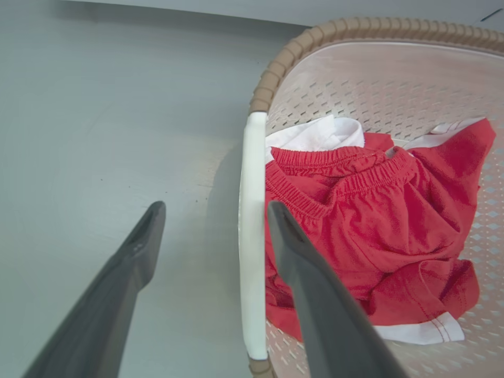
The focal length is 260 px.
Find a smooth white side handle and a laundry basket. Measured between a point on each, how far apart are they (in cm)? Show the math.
Smooth white side handle: pixel (251, 184), depth: about 12.2 cm
Laundry basket: pixel (408, 75), depth: about 17.9 cm
Offset across the image: about 14.8 cm
Depth offset = 17.9 - 12.2 = 5.7 cm
Distance = sqrt(offset across the image^2 + depth offset^2) = sqrt(14.8^2 + 5.7^2) = 15.9 cm
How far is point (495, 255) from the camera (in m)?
0.238
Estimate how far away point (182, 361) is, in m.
0.249
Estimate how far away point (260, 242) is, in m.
0.116
